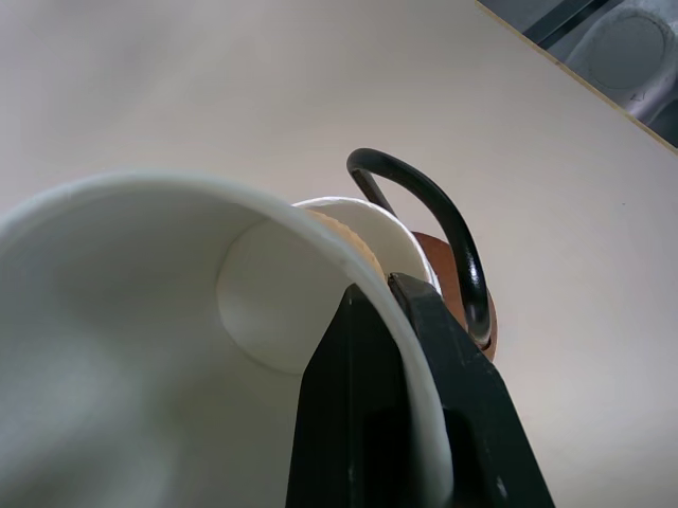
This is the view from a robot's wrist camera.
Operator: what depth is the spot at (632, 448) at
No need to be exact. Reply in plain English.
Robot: The camera is 20 cm from the spot at (632, 448).
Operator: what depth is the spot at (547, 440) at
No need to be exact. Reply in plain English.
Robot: The camera is 21 cm from the spot at (547, 440).
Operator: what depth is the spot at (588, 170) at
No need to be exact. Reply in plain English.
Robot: The camera is 23 cm from the spot at (588, 170).
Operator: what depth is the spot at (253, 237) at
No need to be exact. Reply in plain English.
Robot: The camera is 12 cm from the spot at (253, 237).
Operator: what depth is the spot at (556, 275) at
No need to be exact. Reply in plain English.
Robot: The camera is 22 cm from the spot at (556, 275).
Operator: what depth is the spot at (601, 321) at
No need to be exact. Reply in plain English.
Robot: The camera is 21 cm from the spot at (601, 321).
